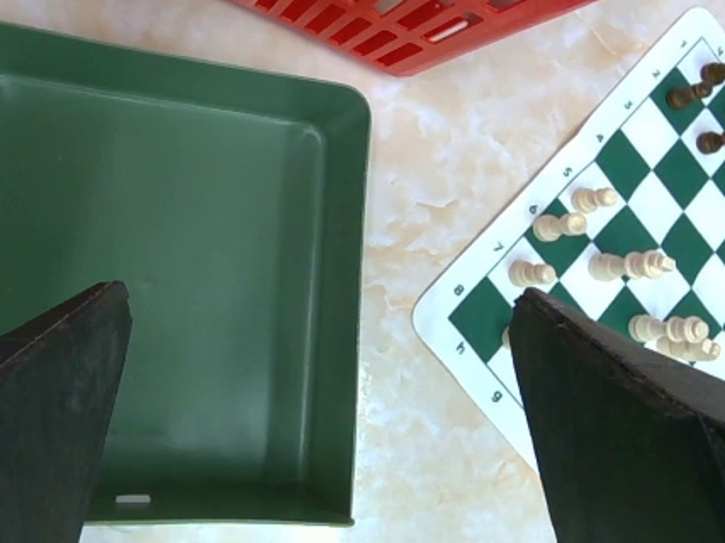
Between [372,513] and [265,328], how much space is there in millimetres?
115

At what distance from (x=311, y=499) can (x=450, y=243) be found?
0.16 m

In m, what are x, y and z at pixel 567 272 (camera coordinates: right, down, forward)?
(0.127, 0.000, 0.425)

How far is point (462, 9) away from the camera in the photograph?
0.28 metres

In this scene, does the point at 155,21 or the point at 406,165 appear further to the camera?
the point at 406,165

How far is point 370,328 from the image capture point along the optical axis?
1.218ft

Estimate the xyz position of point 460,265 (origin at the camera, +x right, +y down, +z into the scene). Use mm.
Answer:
(57, -4, 395)

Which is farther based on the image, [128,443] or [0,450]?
[128,443]

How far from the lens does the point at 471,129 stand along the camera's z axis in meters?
0.41

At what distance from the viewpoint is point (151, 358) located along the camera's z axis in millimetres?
323

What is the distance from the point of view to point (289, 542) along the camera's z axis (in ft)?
1.14

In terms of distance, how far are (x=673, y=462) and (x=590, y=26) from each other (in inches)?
16.70

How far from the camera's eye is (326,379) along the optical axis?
1.100 ft

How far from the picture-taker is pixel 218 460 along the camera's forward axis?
33.2 cm

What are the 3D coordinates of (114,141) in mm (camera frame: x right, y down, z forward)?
(-124, -65, 321)

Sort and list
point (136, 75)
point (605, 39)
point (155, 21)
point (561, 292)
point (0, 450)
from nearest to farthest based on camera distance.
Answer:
point (0, 450)
point (136, 75)
point (155, 21)
point (561, 292)
point (605, 39)

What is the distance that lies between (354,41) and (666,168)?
24.9cm

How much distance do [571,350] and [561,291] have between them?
0.32 m

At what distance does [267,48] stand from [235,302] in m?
0.14

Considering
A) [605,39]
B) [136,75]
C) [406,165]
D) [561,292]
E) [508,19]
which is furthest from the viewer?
[605,39]

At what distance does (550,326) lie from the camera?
0.420 feet

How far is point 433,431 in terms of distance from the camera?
382 mm
